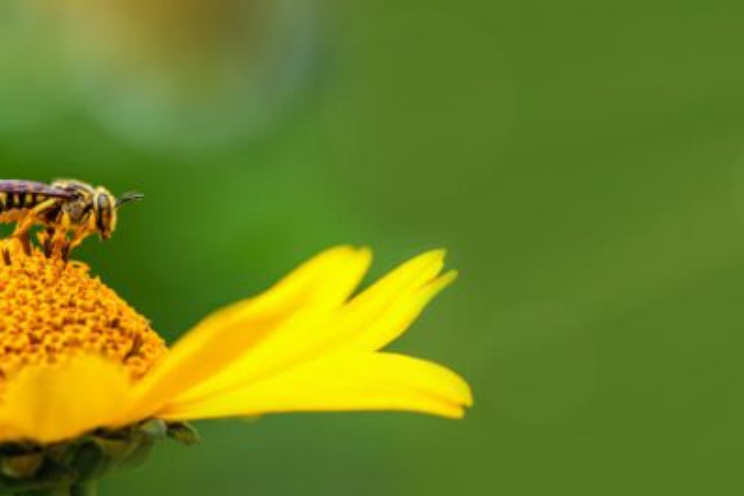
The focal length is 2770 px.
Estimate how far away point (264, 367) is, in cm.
14.4
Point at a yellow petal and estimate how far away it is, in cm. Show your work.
Location: (343, 392)
Endpoints: (159, 414), (462, 380)
Span in the image = sqrt((462 - 159)**2 + (414 - 380)**2) = 305 px
Real span ~ 1.6 cm
Distance = focal length * real span / span in the image = 2770 * 1.6 / 305 = 14.5 cm
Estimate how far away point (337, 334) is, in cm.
14.8
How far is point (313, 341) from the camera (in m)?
0.15
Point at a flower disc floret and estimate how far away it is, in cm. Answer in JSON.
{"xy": [25, 322], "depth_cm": 16.1}
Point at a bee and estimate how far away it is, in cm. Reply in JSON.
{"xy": [55, 208], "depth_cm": 17.5}
